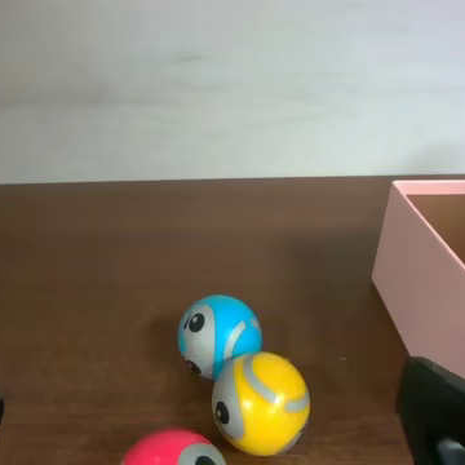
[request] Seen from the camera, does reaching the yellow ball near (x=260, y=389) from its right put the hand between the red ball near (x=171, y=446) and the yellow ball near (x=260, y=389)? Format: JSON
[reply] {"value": "no"}
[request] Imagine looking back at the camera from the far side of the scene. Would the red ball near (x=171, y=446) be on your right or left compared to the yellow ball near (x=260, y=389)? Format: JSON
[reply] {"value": "right"}
